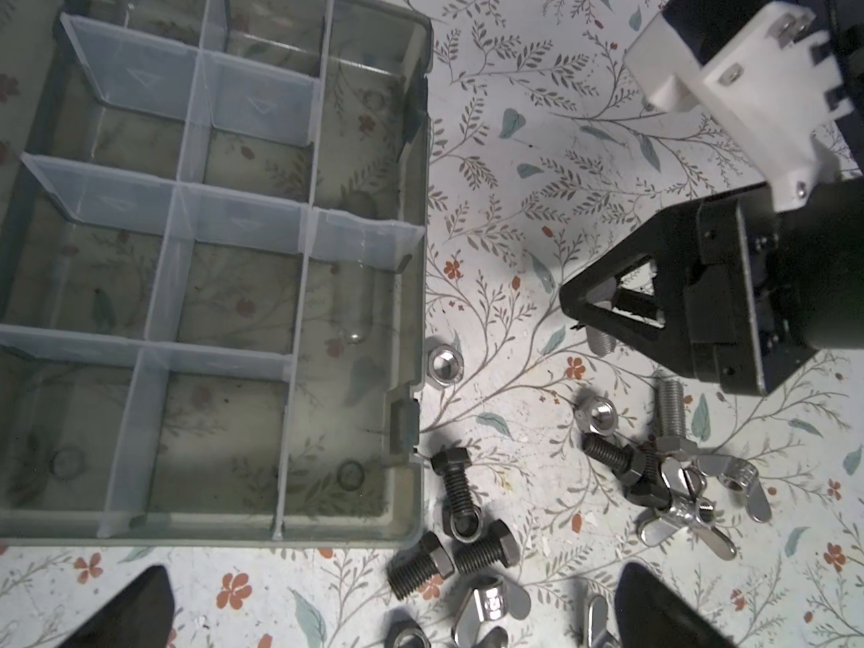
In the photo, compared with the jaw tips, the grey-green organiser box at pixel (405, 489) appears higher.
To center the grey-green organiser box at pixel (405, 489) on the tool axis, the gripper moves 0.3 inches right and 3.4 inches down.
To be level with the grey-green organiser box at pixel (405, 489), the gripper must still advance 4.6 inches.
